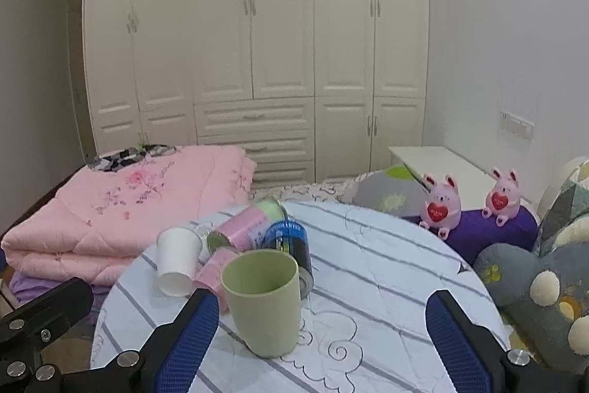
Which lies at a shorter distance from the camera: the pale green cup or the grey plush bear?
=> the pale green cup
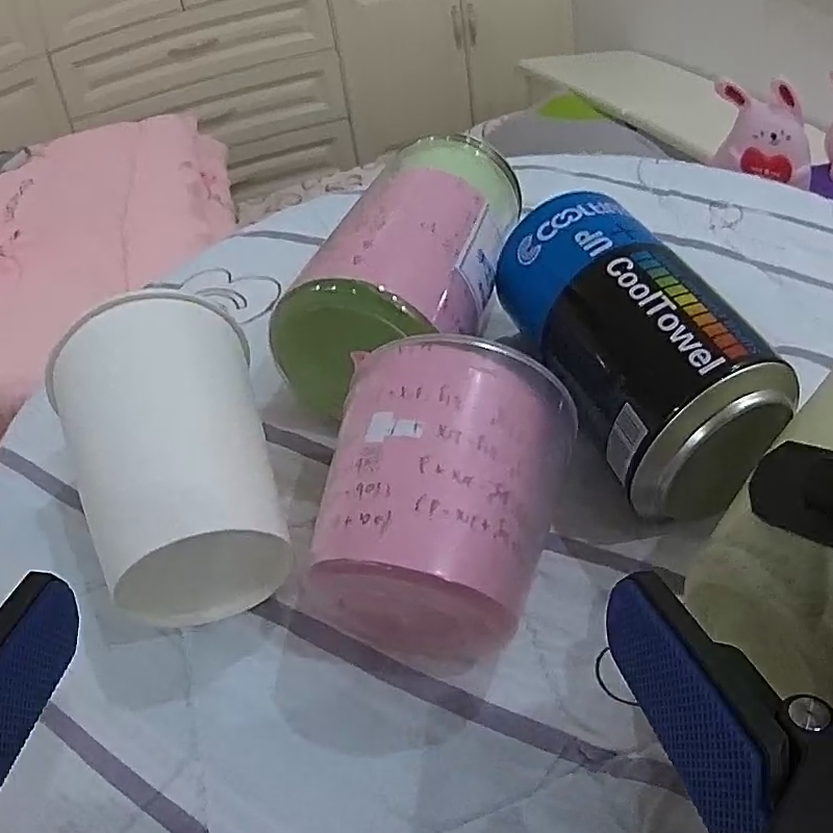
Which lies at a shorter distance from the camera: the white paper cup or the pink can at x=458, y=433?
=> the pink can
